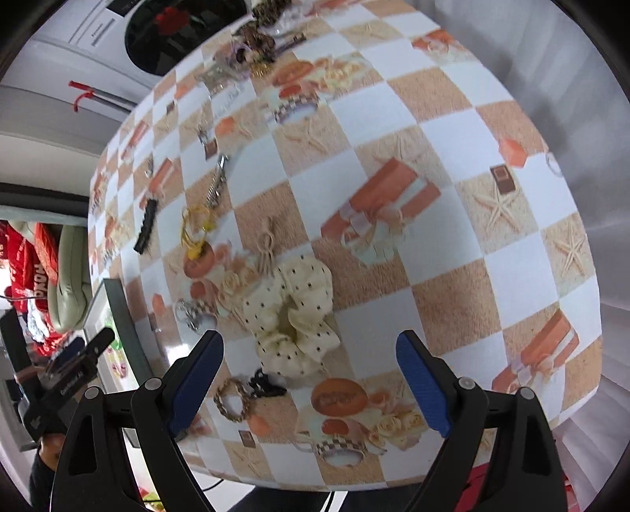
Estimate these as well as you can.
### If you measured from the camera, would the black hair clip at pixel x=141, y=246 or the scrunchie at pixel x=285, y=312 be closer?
The scrunchie is closest.

